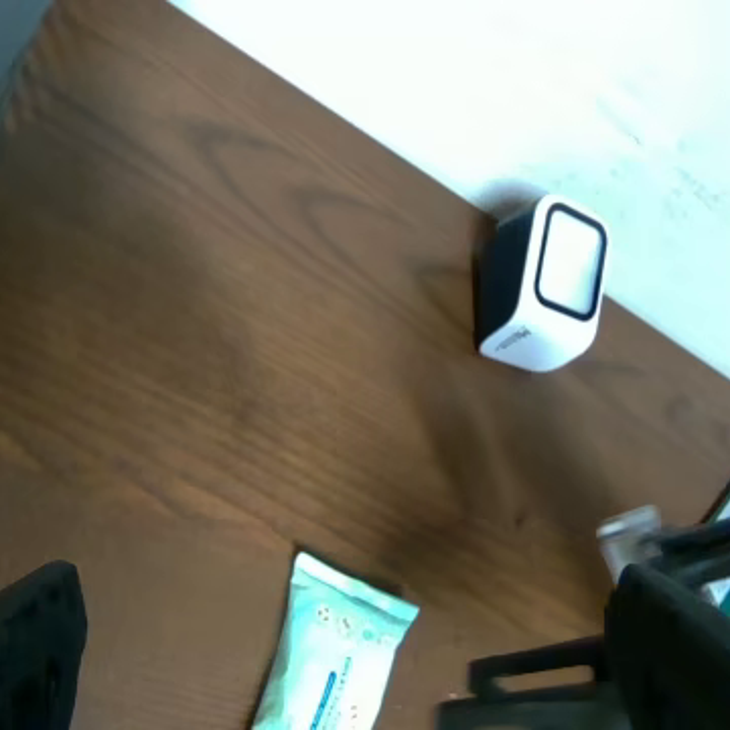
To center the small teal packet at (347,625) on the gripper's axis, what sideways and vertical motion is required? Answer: 0.4cm right, 25.1cm down.
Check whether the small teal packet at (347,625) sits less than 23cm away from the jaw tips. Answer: No.
